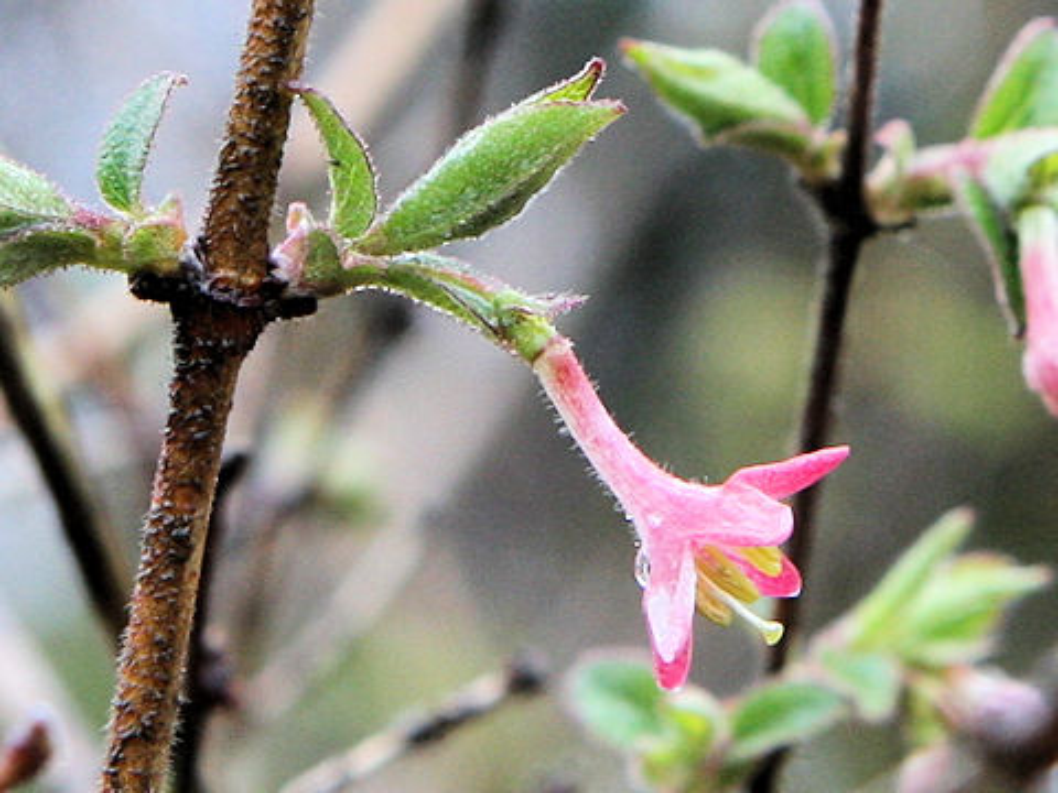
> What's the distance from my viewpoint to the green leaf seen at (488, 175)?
11.3 cm
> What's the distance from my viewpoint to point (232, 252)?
10.8 cm
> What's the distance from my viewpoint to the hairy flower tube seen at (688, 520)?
11.3 cm
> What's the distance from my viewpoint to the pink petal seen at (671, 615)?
10.6 cm
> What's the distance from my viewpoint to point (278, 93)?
10.7 cm
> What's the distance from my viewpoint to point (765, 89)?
15.6 cm
